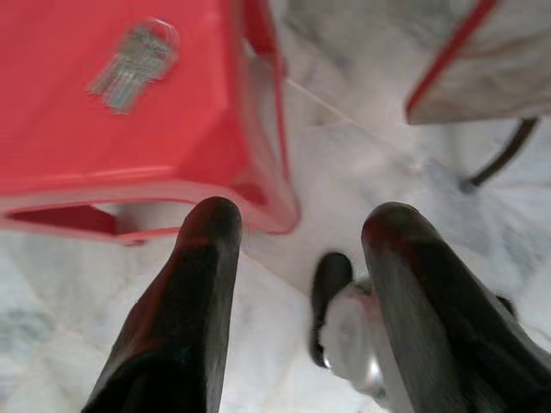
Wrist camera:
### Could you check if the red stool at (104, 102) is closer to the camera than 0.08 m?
no

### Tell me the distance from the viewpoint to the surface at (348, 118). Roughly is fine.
0.65 m

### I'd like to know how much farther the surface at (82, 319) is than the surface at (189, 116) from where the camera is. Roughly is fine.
0.45 m

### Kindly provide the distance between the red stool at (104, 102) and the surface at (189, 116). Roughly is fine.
0.05 m

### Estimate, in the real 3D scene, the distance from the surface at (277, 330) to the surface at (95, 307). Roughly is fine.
0.35 m

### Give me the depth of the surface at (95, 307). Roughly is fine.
0.65 m

